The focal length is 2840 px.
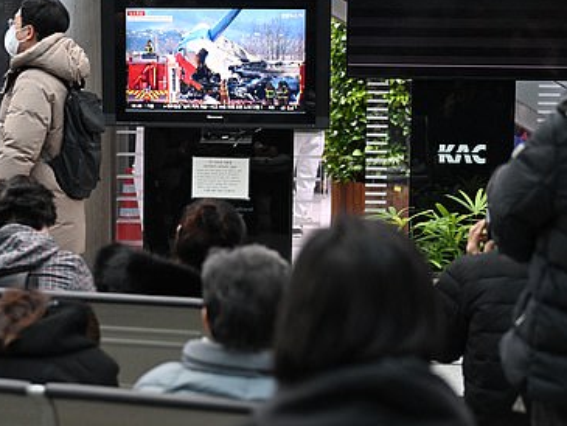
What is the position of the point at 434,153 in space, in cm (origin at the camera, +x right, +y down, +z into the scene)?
(77, -30, 1450)

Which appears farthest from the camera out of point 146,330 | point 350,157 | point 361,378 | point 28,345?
point 350,157

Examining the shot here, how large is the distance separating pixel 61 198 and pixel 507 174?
7304 mm

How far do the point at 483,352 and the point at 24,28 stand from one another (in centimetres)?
551

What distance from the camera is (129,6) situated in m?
14.4

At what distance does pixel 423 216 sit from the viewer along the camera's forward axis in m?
14.6

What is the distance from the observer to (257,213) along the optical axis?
592 inches

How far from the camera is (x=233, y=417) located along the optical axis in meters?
5.98

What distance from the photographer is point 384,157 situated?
50.0 ft

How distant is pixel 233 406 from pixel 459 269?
267 centimetres

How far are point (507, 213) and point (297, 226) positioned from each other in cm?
1169

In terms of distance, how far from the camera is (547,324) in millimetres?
6394

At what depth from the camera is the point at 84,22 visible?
59.3ft

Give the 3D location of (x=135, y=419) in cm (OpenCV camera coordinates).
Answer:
(-33, 46, 630)

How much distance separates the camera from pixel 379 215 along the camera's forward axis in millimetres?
15034

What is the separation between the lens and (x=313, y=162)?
64.6 ft

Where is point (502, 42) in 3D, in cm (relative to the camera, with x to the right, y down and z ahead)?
(108, -84, 1405)

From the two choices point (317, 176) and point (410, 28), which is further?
point (317, 176)

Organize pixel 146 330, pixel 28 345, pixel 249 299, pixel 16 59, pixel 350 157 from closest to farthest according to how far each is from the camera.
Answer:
pixel 249 299
pixel 28 345
pixel 146 330
pixel 16 59
pixel 350 157

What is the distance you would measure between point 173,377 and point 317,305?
2.98 m

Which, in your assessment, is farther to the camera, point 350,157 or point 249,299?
point 350,157

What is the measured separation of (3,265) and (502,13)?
5.26 meters

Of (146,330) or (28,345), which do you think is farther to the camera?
(146,330)
